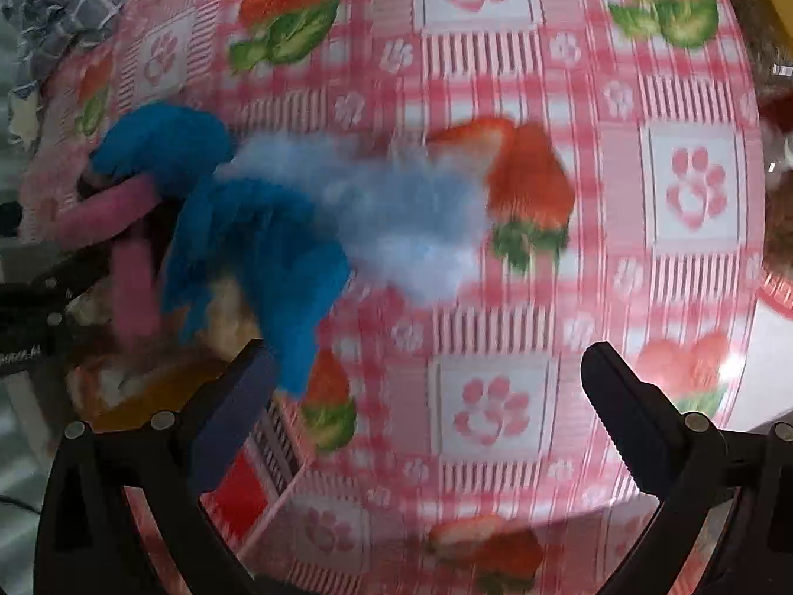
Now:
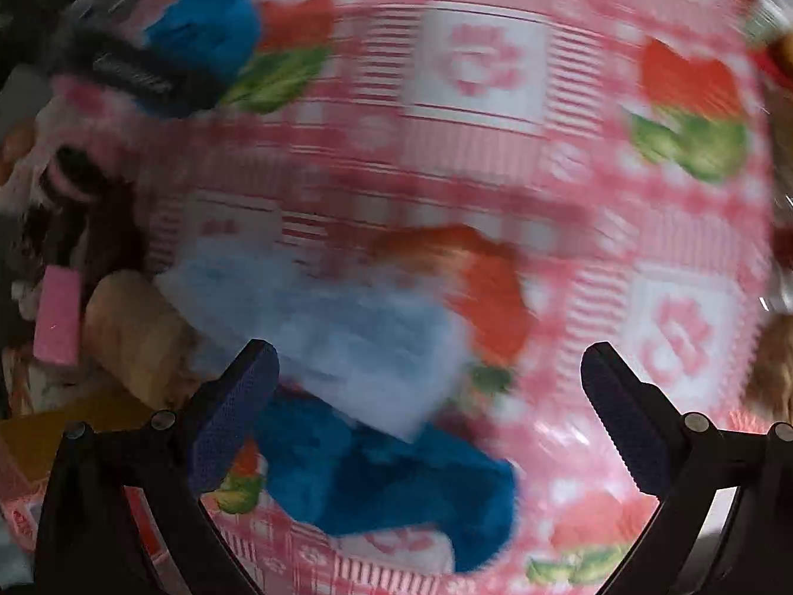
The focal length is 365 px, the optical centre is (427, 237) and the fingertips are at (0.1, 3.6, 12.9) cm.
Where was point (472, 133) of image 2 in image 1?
[481, 40]
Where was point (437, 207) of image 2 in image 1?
[468, 104]
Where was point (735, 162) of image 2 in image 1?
[709, 29]
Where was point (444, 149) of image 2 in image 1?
[461, 57]
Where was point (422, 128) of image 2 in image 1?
[438, 44]
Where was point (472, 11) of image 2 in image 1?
out of view
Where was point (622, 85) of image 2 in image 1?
out of view
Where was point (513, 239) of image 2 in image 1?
[537, 118]
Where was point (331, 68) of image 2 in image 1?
[345, 12]
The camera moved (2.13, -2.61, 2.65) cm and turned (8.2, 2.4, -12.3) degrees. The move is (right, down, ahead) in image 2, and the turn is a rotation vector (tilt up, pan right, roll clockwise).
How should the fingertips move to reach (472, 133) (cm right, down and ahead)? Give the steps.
Match in image 1: (481, 40)
Lens distortion: too large to triangulate
Depth by eye ≈ 17.4 cm
Right of the camera ≈ 2.2 cm
Down from the camera ≈ -5.1 cm
Offset = (right, down, depth) − fingertips = (2.2, -5.1, 17.4) − (0.1, 3.6, 12.9) = (2.1, -8.7, 4.5) cm
Between the fingers? no
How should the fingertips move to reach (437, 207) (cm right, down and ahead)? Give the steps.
Match in image 1: (468, 104)
Lens distortion: too large to triangulate
Depth by eye ≈ 17.4 cm
Right of the camera = (x − centre x) × depth / focal length = (437 − 427) × 17.4 / 365 = 0.5 cm
Down from the camera = (y − centre y) × depth / focal length = (207 − 237) × 17.4 / 365 = -1.4 cm
Offset = (right, down, depth) − fingertips = (0.5, -1.4, 17.4) − (0.1, 3.6, 12.9) = (0.4, -5.0, 4.5) cm
Between the fingers? no
